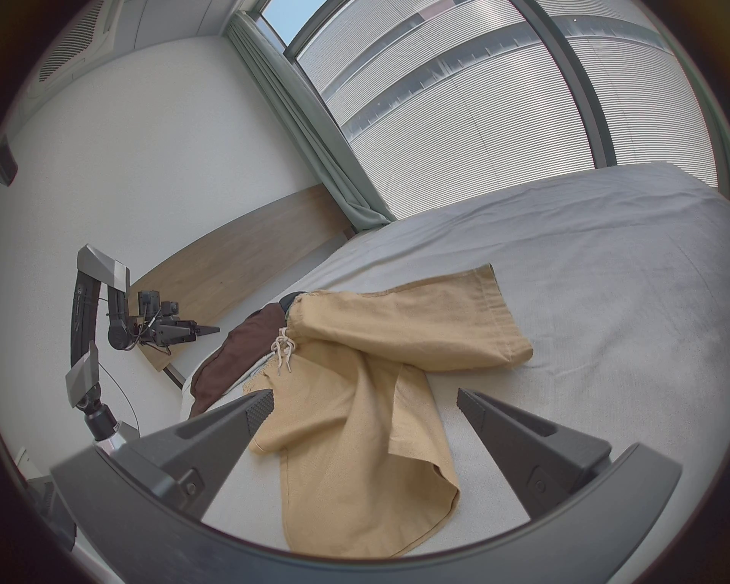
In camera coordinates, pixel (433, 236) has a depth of 60 cm.
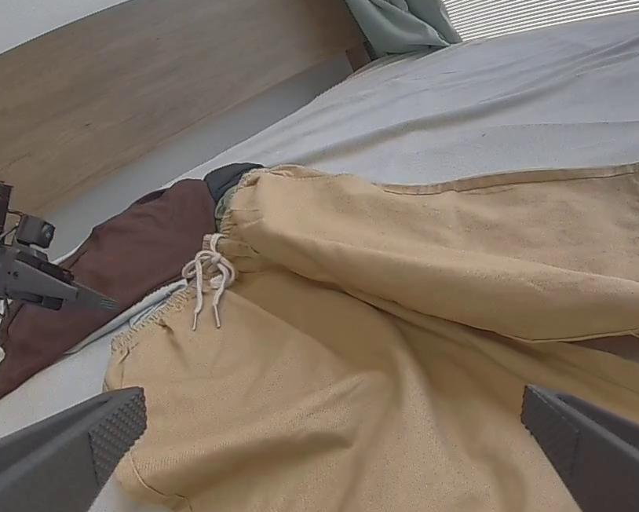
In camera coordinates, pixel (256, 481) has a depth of 22 cm.
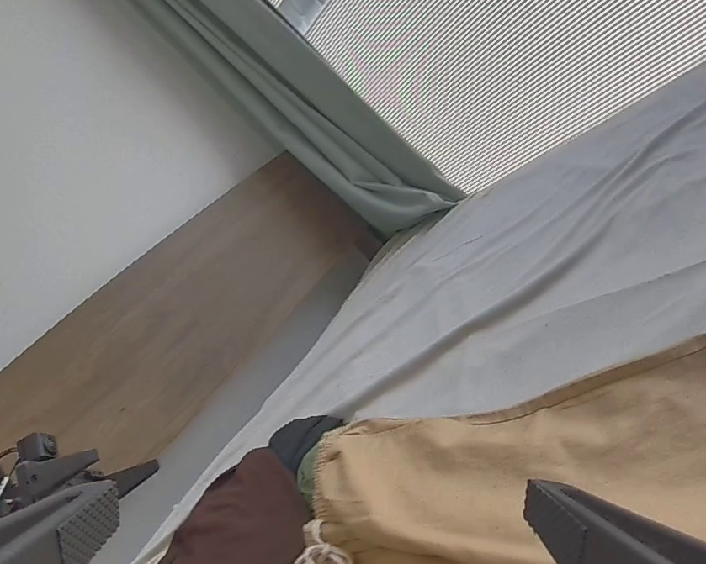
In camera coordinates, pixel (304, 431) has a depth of 64 cm.
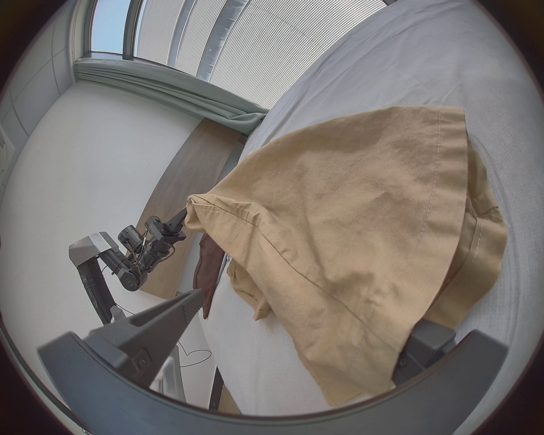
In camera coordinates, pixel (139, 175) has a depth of 82 cm.
